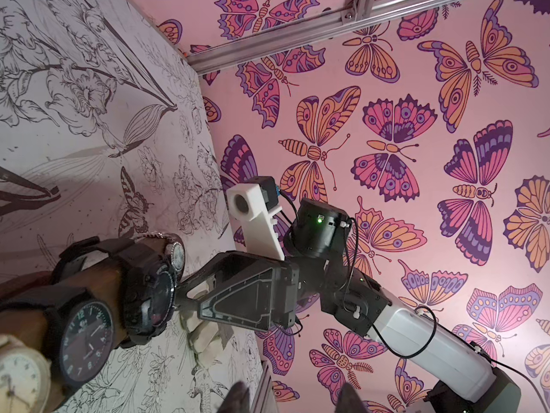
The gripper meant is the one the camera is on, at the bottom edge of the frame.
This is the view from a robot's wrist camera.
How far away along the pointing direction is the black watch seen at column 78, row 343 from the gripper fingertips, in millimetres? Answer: 42 mm
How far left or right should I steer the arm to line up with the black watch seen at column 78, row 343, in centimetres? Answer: left 10.6 cm
